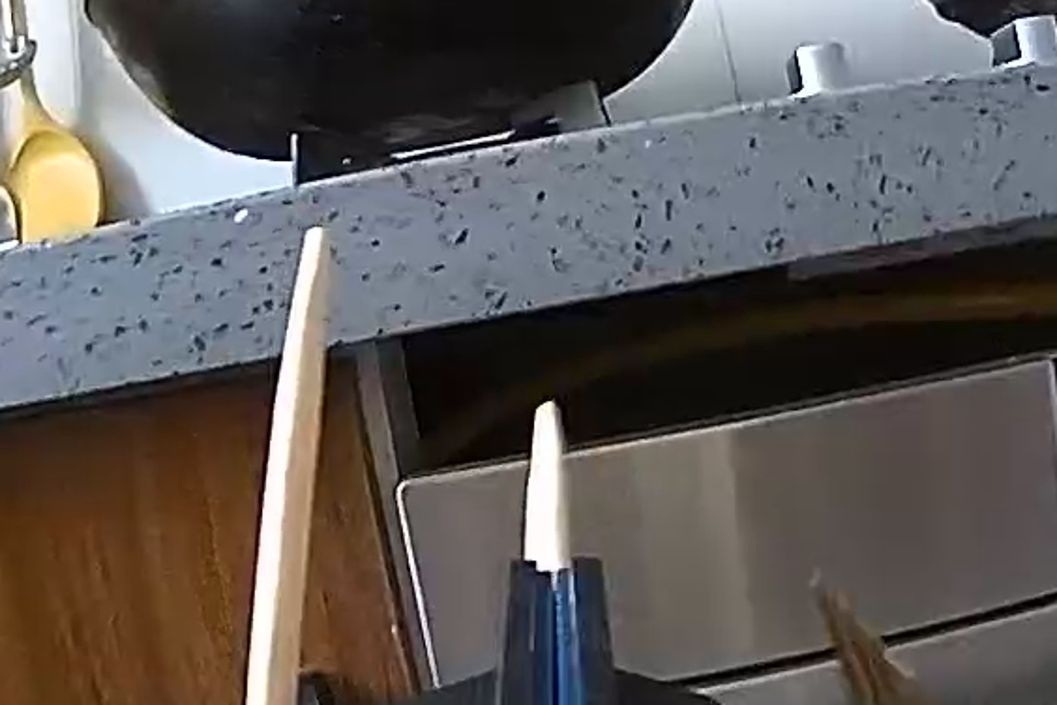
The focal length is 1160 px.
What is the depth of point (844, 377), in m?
0.35
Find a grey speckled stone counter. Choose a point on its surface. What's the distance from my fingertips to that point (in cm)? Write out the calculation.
Where the fingertips would meet: pixel (550, 638), depth ~ 12.9 cm
Grey speckled stone counter: pixel (744, 171), depth ~ 29.6 cm
Forward = object depth - fingertip depth = 29.6 - 12.9 = 16.7 cm
Right of the fingertips ~ 5.2 cm
Down from the fingertips ~ -7.5 cm
Distance = sqrt(forward**2 + right**2 + down**2) = sqrt(16.7**2 + 5.2**2 + (-7.5)**2) = 19.0 cm
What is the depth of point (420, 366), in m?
0.35
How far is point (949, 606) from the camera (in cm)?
32.9
